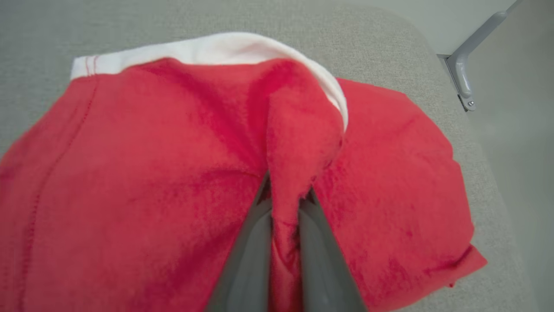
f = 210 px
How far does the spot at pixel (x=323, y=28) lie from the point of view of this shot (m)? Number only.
0.250
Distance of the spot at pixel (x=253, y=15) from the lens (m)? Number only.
0.237
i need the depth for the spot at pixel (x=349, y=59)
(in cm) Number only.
23.1
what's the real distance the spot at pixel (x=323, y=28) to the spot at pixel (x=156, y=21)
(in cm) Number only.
18.1
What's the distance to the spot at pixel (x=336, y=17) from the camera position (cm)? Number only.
26.5
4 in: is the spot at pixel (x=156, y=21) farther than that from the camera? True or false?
True
